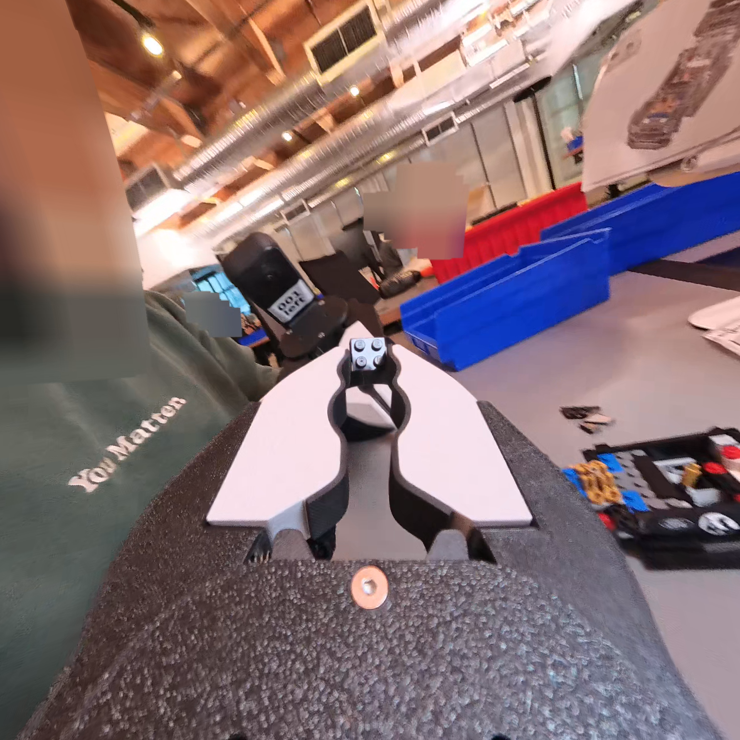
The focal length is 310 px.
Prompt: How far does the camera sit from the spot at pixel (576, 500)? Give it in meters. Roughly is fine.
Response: approx. 0.07 meters

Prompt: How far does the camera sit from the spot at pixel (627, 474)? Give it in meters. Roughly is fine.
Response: approx. 0.19 meters

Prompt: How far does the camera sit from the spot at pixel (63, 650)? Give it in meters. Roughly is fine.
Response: approx. 0.18 meters

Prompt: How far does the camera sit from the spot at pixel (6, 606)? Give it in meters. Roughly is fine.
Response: approx. 0.17 meters

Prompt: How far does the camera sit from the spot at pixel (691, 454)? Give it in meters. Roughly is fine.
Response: approx. 0.19 meters

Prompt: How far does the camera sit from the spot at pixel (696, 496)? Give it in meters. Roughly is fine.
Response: approx. 0.17 meters

